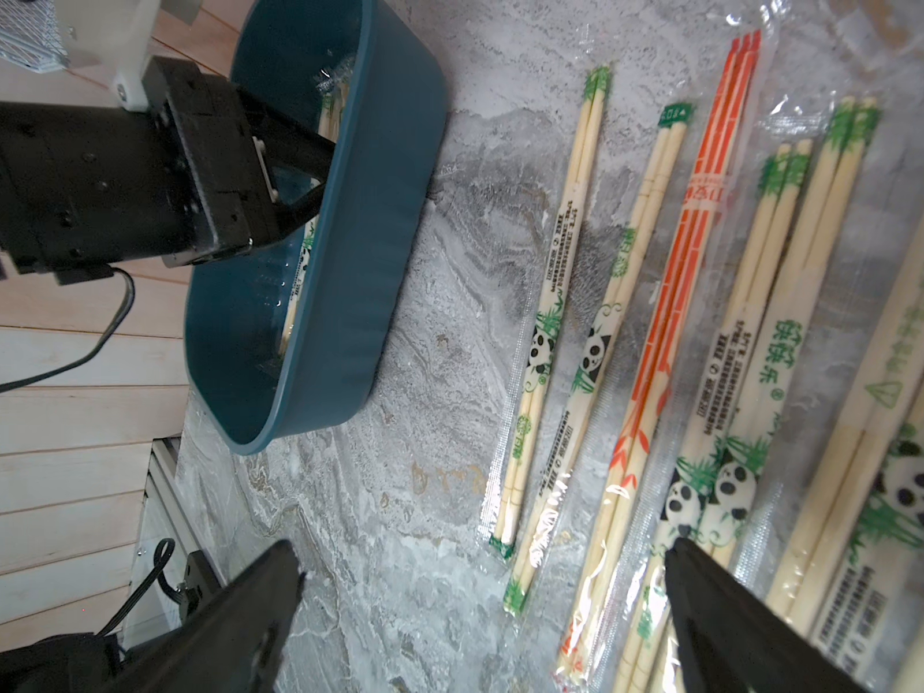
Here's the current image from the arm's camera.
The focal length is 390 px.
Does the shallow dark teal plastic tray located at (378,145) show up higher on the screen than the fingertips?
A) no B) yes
B)
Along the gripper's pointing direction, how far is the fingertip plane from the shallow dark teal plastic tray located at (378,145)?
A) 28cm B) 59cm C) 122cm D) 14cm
D)
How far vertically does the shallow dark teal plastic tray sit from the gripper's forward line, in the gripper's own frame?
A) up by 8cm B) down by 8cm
A)
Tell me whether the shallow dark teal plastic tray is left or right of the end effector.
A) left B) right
A)
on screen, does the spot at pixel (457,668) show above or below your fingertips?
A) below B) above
A)
